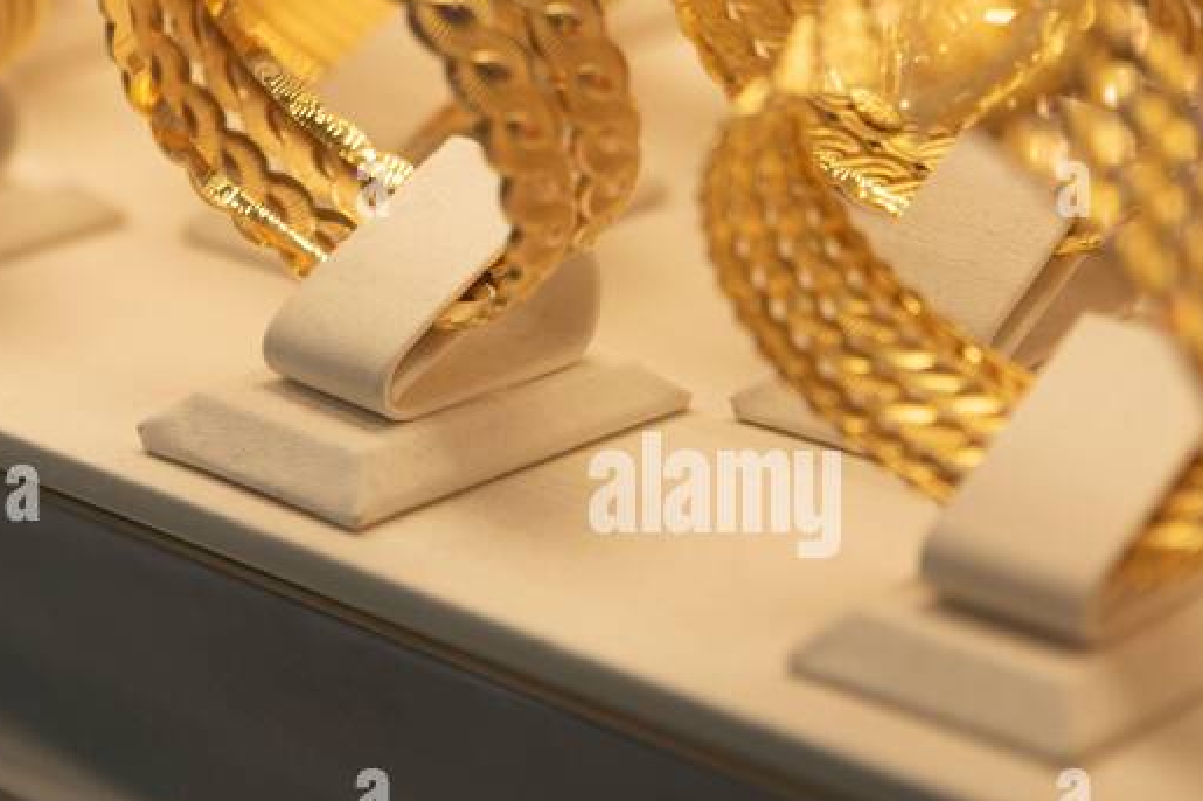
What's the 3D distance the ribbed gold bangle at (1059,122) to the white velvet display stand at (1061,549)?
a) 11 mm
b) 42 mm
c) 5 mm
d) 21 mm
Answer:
b
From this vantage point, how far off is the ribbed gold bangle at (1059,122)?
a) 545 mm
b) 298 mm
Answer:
a
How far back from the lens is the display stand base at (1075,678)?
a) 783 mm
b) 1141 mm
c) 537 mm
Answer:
c
